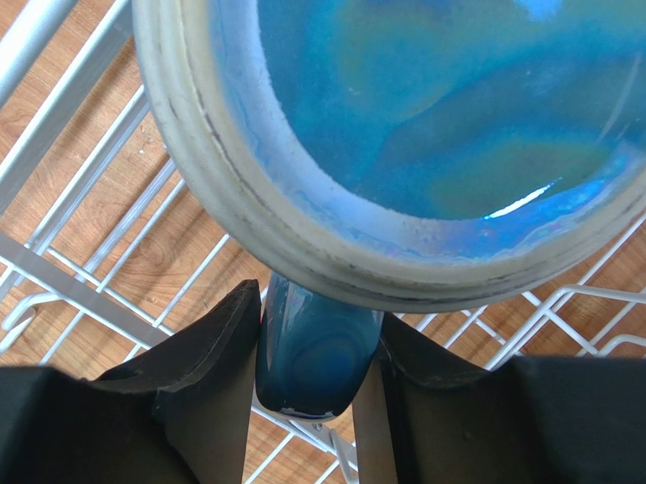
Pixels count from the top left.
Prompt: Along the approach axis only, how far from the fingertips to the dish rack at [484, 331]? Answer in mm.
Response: Close to 33 mm.

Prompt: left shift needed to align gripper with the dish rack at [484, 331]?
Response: Nope

